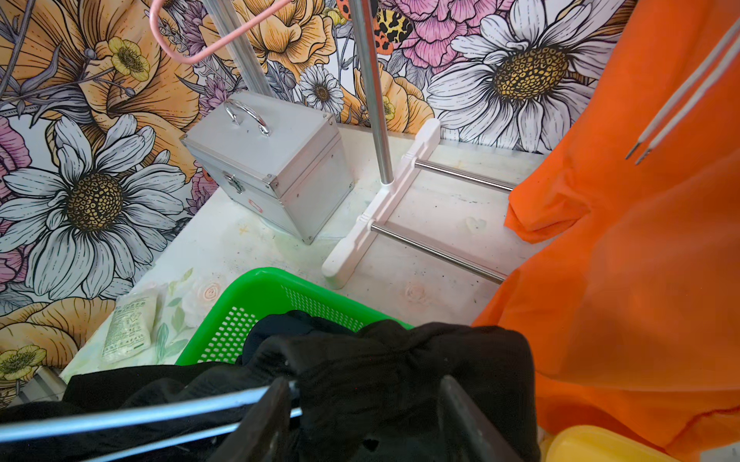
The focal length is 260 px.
Counting only the direction the gripper points, the green basket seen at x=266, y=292 is ahead of the jaw tips by 25 centimetres.
Counting only the direction the gripper points, the metal case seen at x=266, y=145 is ahead of the jaw tips by 37 centimetres.
In the gripper's frame, the metal case sits relative to its pointing line, up or down, at 3 centimetres up.
